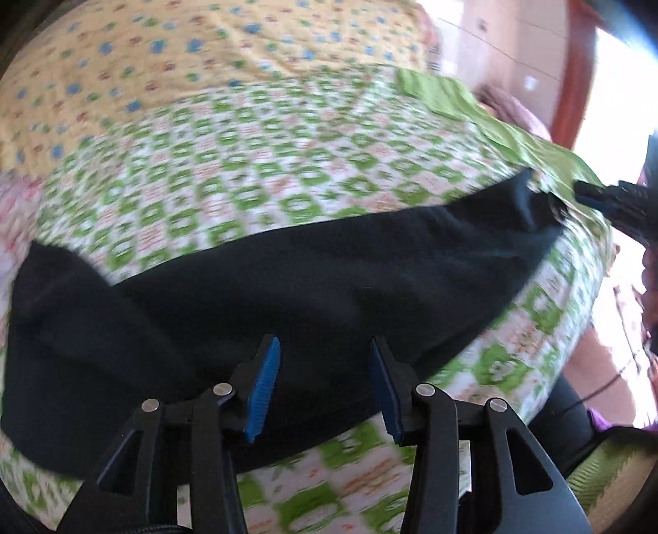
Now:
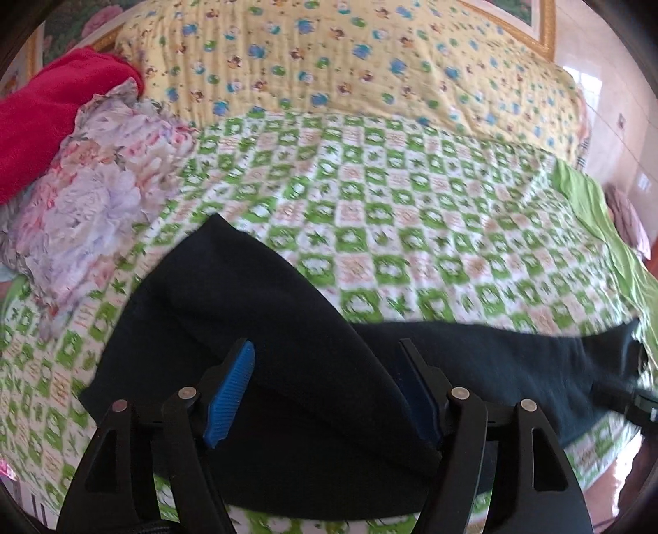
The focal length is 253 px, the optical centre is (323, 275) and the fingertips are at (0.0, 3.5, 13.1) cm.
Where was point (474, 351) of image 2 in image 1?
[252, 261]
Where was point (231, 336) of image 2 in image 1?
[51, 331]
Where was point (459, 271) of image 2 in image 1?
[259, 195]
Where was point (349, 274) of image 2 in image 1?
[146, 243]
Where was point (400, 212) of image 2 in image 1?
[201, 171]
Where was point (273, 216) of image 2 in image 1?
[96, 224]
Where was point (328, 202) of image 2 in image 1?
[136, 191]
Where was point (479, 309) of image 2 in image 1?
[283, 220]
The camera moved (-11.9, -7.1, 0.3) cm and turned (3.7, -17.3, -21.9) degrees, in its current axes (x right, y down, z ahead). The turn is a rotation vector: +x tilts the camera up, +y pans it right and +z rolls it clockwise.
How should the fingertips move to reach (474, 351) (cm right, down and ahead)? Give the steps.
Match in image 1: (252, 261)
Lens distortion: too large to triangulate
Estimated depth ≈ 18.5 cm
Right of the camera ≈ 13.2 cm
Down from the camera ≈ 6.6 cm
Offset = (right, down, depth) - fingertips = (13.2, 6.6, 18.5) - (0.0, 3.5, 13.1) = (13.2, 3.1, 5.4) cm
Would the fingertips close on that exact spot? no
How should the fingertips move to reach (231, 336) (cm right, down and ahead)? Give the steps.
Match in image 1: (51, 331)
Lens distortion: too large to triangulate
Estimated depth ≈ 16.2 cm
Right of the camera ≈ -6.3 cm
Down from the camera ≈ 4.2 cm
Offset = (right, down, depth) - fingertips = (-6.3, 4.2, 16.2) - (0.0, 3.5, 13.1) = (-6.3, 0.7, 3.1) cm
Would the fingertips close on that exact spot? no
